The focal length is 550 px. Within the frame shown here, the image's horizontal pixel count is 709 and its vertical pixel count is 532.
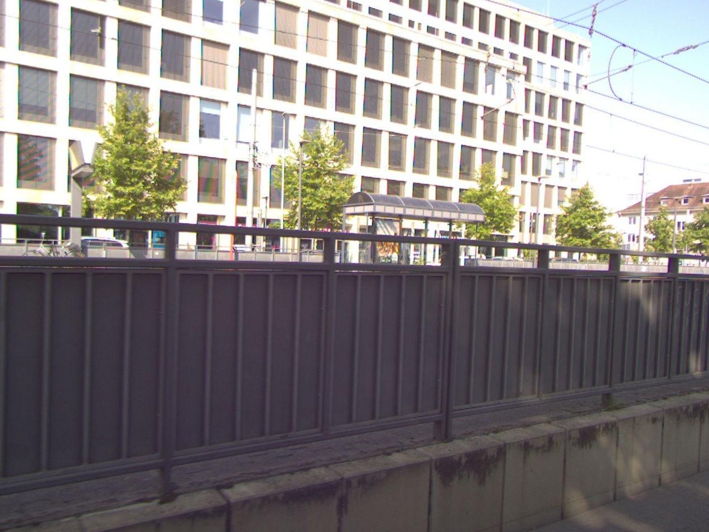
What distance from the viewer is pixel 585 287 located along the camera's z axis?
73.9 feet

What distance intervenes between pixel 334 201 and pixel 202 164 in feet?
33.7

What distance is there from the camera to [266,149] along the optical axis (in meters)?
31.8

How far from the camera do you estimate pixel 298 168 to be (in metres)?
33.1

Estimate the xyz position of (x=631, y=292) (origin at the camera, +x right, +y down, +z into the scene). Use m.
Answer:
(10.71, 0.99, 22.86)

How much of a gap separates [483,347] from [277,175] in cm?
3218

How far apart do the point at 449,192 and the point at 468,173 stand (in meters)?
6.42

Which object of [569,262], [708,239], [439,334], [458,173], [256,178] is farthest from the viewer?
[708,239]

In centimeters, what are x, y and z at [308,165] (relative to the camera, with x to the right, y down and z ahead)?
(-287, -584, 3319)

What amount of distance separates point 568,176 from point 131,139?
66726 millimetres

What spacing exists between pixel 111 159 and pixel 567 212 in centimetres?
3804

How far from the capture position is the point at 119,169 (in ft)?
83.6

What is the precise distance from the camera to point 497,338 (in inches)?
117

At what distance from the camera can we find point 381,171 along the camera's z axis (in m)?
45.1

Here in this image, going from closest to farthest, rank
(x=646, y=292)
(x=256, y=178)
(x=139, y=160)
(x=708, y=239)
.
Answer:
(x=646, y=292), (x=139, y=160), (x=256, y=178), (x=708, y=239)

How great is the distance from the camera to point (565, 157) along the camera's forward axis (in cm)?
7812

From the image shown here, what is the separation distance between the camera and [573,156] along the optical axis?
80.0 m

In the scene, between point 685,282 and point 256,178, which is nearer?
point 685,282

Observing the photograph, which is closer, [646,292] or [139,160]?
[646,292]

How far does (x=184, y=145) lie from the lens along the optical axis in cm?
3500

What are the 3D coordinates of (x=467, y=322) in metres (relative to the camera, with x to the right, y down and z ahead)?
(0.56, 0.28, 2.89)

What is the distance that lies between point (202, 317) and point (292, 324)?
39cm
